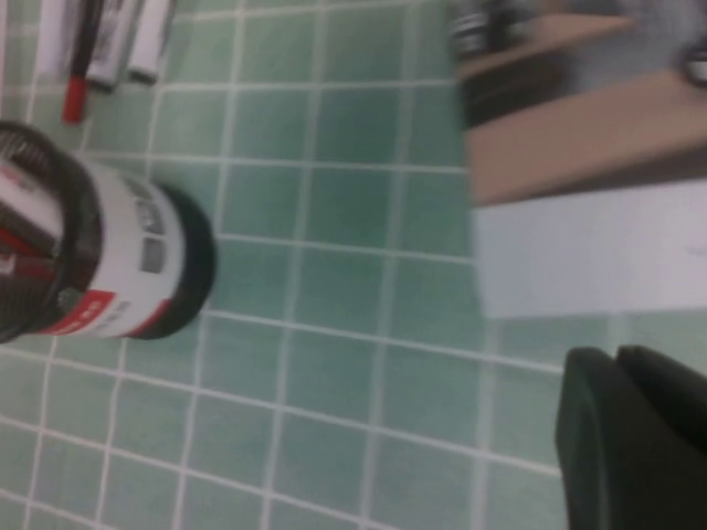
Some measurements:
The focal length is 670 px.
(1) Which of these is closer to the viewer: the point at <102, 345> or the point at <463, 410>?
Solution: the point at <463, 410>
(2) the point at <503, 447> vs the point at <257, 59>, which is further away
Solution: the point at <257, 59>
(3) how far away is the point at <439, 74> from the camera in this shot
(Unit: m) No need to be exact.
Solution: approx. 0.31 metres
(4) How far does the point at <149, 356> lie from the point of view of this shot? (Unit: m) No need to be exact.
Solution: approx. 0.35 metres
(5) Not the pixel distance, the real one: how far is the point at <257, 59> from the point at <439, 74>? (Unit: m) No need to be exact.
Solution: approx. 0.10 metres
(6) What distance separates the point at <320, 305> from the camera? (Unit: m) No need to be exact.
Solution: approx. 0.32 metres
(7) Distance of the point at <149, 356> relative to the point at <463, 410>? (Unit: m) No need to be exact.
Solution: approx. 0.17 metres
